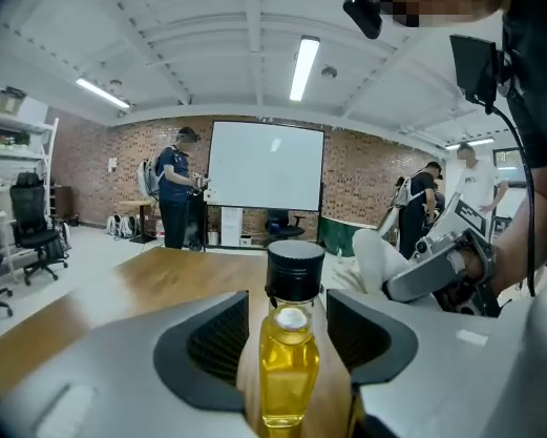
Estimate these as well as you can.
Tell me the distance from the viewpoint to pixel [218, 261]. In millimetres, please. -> Pixel [218, 261] sits 520 mm from the camera.
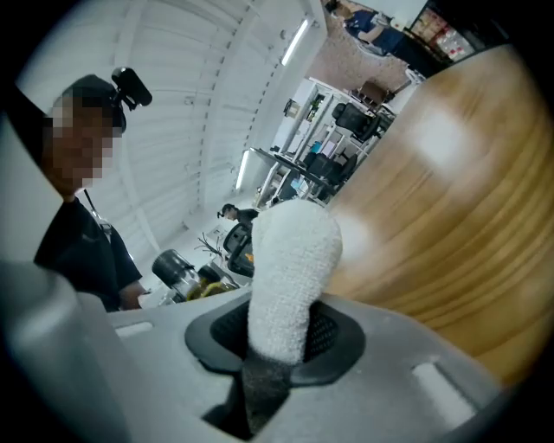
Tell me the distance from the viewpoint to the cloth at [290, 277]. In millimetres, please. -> The cloth at [290, 277] sits 76 mm from the camera.
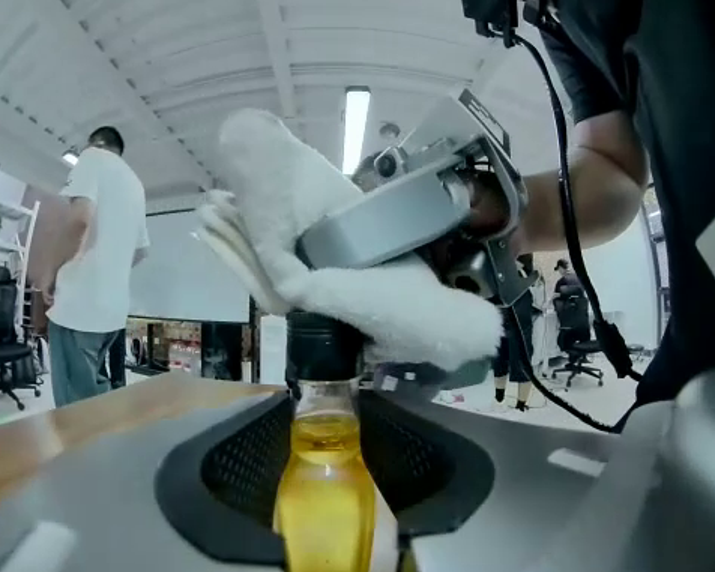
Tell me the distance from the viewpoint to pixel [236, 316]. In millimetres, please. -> Pixel [236, 316] sits 1410 mm from the camera.
